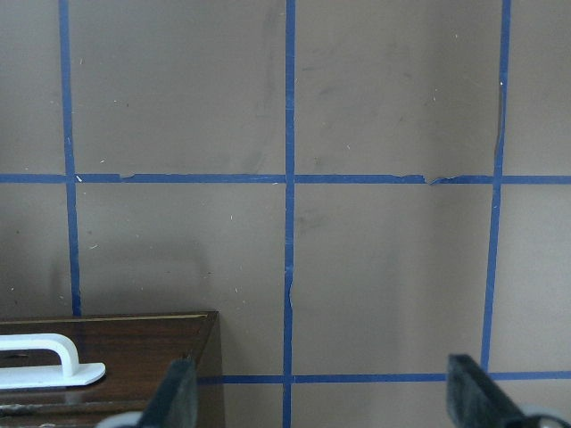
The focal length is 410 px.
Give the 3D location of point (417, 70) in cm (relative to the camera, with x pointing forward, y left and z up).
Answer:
(45.5, -14.4, 15.9)

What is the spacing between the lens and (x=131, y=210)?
0.465 m

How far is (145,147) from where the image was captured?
0.457 metres

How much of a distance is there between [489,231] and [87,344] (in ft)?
1.477

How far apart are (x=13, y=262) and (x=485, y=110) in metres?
0.559

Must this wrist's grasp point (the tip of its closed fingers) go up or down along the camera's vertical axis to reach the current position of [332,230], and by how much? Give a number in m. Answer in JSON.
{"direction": "up", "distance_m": 0.041}

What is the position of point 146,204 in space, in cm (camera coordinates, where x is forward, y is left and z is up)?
(46.4, 15.6, 1.2)

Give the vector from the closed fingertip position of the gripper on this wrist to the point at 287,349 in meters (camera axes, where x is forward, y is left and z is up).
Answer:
(0.329, 0.011, -0.100)

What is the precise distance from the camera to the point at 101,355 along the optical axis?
0.388m

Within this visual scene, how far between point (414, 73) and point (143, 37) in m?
0.297

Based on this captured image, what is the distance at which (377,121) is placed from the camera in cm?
46.1

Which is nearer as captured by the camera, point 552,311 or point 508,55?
point 508,55

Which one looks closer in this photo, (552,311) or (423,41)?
(423,41)

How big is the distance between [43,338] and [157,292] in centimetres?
13.9

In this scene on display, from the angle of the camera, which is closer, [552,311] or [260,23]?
[260,23]

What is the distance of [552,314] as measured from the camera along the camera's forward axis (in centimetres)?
49.4

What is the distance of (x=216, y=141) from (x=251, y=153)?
0.133ft

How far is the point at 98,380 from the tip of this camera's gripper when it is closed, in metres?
0.269

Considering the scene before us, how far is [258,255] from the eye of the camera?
475 millimetres

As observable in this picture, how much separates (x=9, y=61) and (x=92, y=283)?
0.843ft

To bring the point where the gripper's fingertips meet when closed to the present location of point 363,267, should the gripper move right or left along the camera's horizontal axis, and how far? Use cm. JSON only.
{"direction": "right", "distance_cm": 7.7}

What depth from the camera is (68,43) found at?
1.449ft

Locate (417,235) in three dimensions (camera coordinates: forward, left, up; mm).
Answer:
(478, -151, -23)

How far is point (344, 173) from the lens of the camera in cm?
46.7

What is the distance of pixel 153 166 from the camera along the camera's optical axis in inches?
18.10
